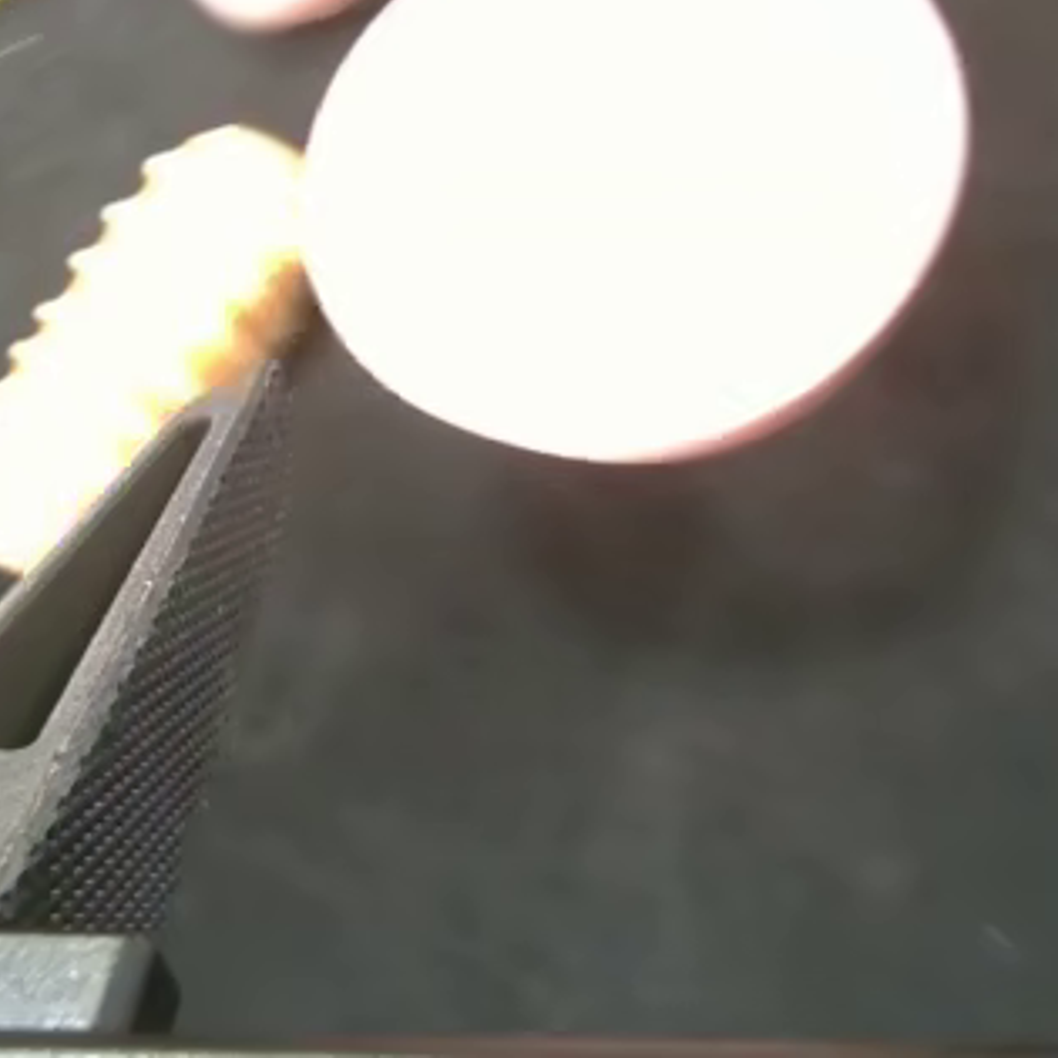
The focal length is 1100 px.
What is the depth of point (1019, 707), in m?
0.259
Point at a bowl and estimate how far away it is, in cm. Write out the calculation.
Pixel: (633, 169)
Edge pixels: (307, 172), (965, 172)
Size in pixels = 965 − 307 = 658 px
Actual size ≈ 15.8 cm
Depth = focal length × actual size ÷ size in pixels = 1100 × 15.8 ÷ 658 = 26.4 cm
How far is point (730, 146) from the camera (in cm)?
26.6
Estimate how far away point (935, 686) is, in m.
0.265
